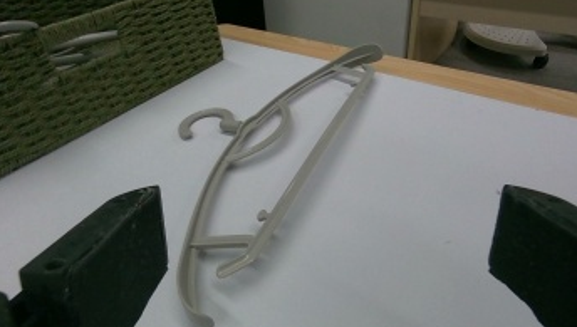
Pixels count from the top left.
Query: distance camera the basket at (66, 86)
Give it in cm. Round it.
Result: ~41 centimetres
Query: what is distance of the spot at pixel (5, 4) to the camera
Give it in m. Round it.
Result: ~0.54 metres
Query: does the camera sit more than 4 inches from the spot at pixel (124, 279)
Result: No
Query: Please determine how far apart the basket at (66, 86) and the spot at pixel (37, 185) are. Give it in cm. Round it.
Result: ~11 centimetres
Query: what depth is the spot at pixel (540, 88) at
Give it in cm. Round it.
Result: ~44 centimetres
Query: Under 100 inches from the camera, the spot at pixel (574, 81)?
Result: Yes
